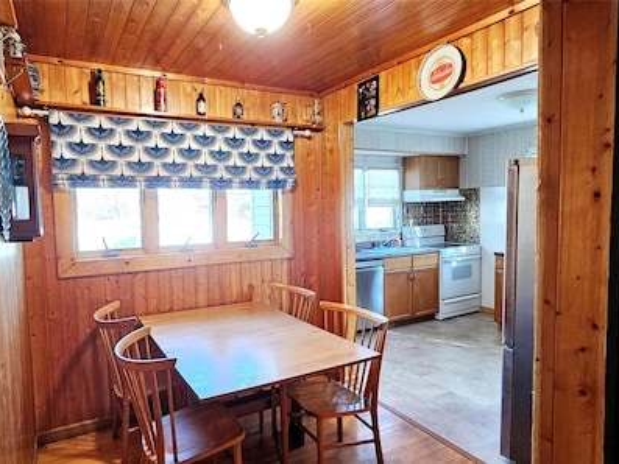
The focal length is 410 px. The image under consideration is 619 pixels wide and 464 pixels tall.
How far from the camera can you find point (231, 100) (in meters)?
2.97

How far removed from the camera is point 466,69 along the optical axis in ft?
7.43

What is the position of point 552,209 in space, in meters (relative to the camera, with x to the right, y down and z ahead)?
(0.54, -0.05, 0.99)

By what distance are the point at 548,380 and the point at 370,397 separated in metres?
1.30

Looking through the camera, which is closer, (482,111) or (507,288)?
(507,288)

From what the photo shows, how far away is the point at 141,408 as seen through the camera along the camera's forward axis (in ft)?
5.50

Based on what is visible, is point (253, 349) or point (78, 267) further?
point (78, 267)

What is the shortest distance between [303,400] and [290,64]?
2024mm

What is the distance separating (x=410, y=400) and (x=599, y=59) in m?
2.69

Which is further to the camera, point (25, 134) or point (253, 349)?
point (253, 349)

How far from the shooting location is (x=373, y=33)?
2234 mm

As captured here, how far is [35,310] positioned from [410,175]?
454 cm

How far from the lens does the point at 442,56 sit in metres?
2.36

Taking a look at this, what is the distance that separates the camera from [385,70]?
273 centimetres

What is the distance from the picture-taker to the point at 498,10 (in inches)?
80.1

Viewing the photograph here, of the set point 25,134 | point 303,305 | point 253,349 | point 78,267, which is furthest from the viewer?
point 303,305

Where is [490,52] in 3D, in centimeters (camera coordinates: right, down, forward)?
(88, -89, 215)

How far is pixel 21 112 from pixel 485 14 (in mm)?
2562

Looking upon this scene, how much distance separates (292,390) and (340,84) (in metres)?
2.16

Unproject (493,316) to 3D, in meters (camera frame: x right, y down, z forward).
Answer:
(2.21, 1.04, 5.30)

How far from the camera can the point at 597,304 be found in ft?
3.09

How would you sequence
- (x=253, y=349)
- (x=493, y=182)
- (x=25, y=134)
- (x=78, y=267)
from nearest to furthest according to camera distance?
(x=25, y=134) < (x=253, y=349) < (x=78, y=267) < (x=493, y=182)

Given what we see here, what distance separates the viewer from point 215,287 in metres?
3.01
